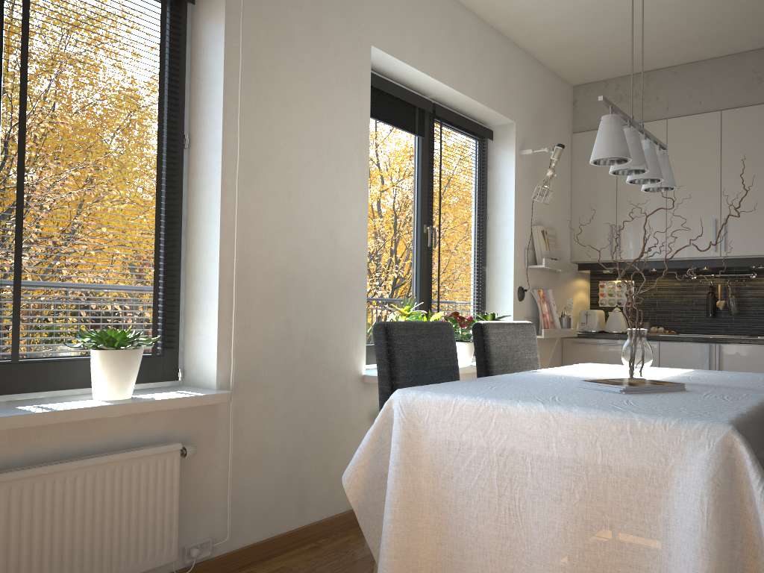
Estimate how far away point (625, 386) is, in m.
2.101
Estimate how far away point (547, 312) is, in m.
4.574
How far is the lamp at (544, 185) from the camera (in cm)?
439.1
